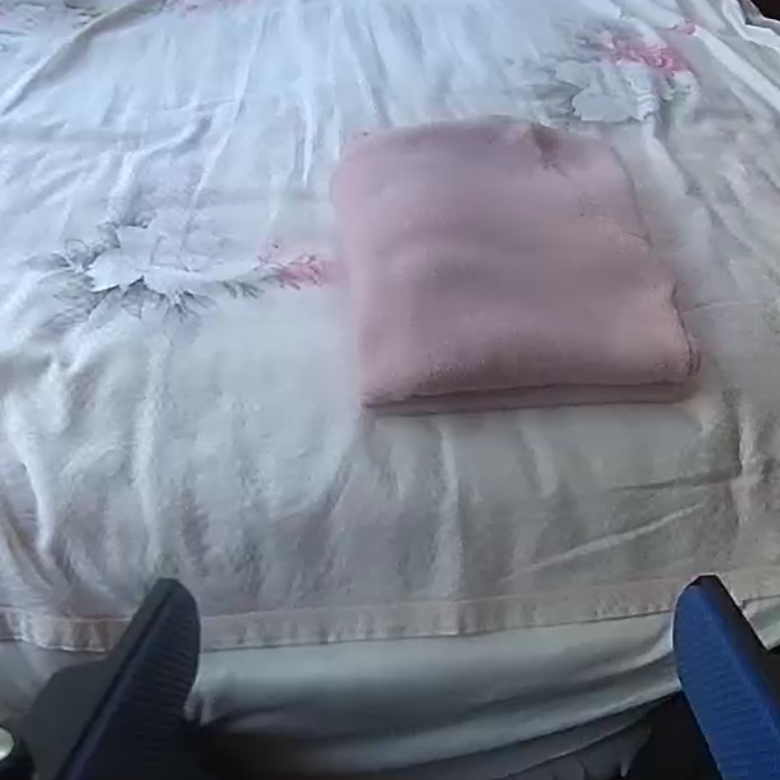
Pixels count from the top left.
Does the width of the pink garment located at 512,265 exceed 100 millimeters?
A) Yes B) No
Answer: A) Yes
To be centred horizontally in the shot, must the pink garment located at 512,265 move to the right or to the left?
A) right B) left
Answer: B) left
